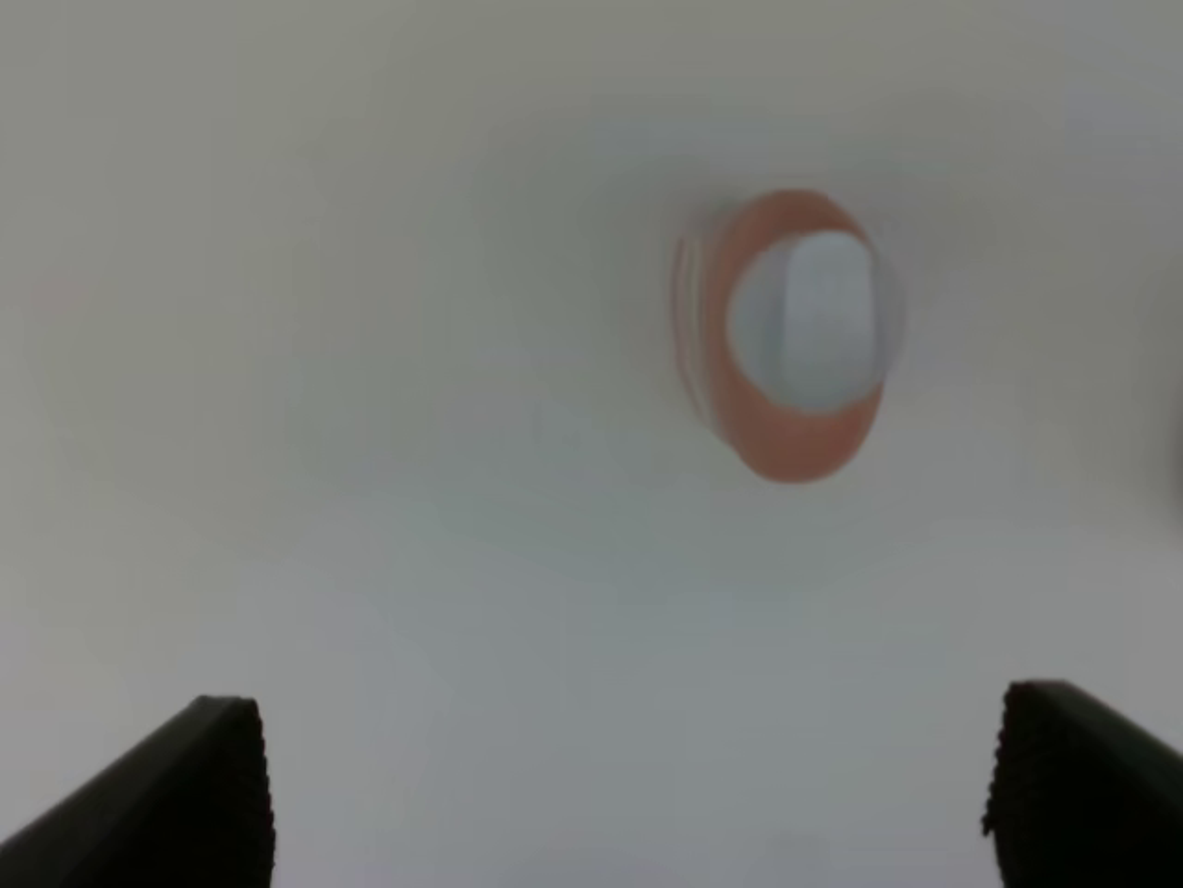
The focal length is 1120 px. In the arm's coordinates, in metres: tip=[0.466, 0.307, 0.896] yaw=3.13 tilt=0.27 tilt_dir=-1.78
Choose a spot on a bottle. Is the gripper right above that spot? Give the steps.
Bottle: pixel (797, 333)
Going straight down, the gripper lands at: (576, 481)
Gap right in the picture ~ 0.030 m
Gap up in the picture ~ 0.041 m
Picture right, in the arm's axes = (cos(yaw), sin(yaw)) = (cos(3.13), sin(3.13)) = (-1.000, 0.012)
Picture up, in the arm's axes = (-sin(yaw), cos(yaw)) = (-0.012, -1.000)
Move = gap right * picture right + gap up * picture up = 0.030 * (-1.000, 0.012) + 0.041 * (-0.012, -1.000) = (-0.030, -0.041) m
Goal = tip + move = (0.466, 0.307) + (-0.030, -0.041) = (0.436, 0.266) m
Distance to move = sqrt((-0.030)**2 + (-0.041)**2) = 0.051 m
Lined up (within 0.02 m)? 0.051 >= 0.02, so no
